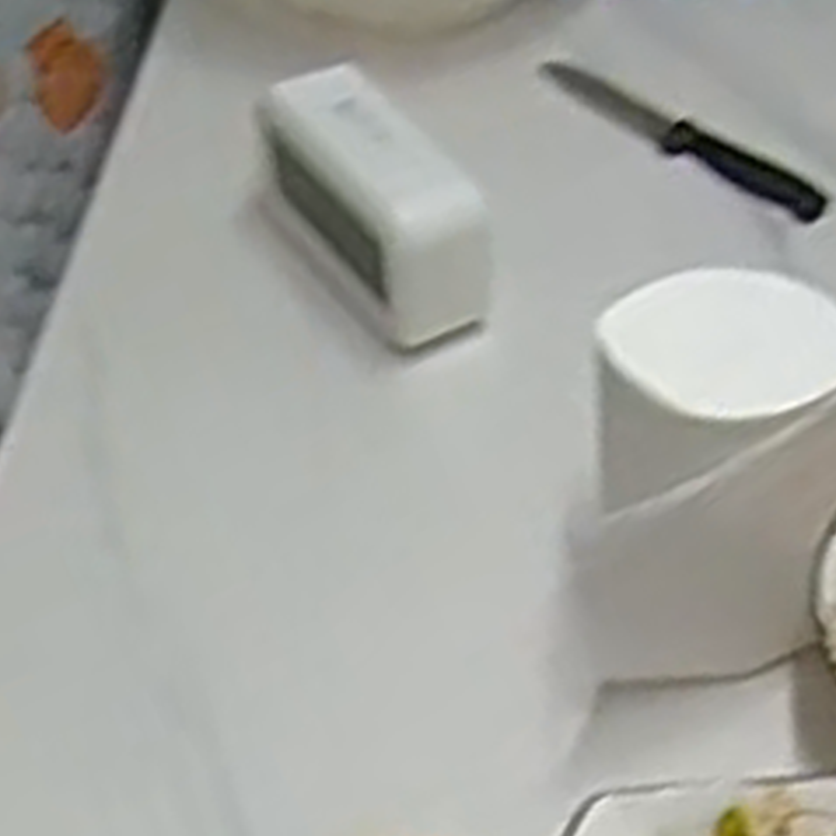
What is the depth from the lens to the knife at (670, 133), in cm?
98.8
